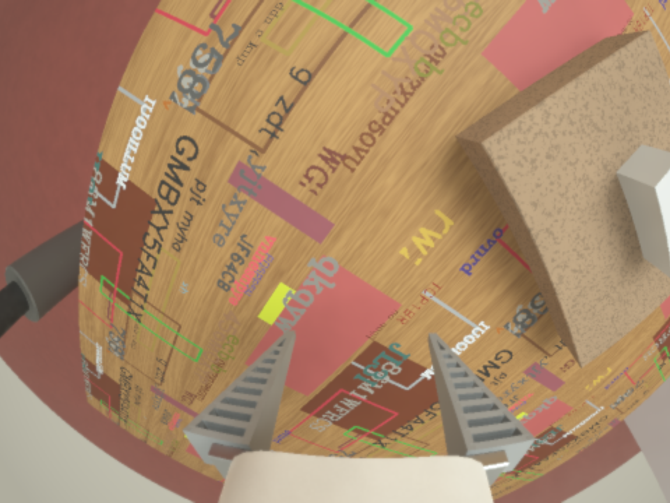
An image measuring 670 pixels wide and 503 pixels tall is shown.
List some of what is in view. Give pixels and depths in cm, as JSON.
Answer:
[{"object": "block", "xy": [659, 207], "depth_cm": 8.7}, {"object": "box", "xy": [581, 185], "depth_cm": 12.0}]

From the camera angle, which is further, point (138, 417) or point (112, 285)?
point (138, 417)

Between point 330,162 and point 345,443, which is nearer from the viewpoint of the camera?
point 330,162

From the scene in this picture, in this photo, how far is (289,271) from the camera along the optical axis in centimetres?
21.4

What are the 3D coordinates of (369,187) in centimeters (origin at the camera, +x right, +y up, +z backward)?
(2.1, 3.9, -18.2)

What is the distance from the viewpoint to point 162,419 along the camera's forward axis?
34.5 cm

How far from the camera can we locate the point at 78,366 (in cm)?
155.6

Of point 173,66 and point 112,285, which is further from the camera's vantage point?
point 112,285

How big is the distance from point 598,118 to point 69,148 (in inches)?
59.87

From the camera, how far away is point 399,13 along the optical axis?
0.134m

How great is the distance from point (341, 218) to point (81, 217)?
1.396m

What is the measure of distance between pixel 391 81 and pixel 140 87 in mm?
173

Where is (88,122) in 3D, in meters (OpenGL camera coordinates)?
(-0.963, 0.488, -0.832)

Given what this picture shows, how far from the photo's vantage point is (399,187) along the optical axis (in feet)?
0.591

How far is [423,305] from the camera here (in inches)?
8.45

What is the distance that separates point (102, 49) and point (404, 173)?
1256 millimetres

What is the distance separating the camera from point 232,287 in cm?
22.5

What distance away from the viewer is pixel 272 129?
173 mm
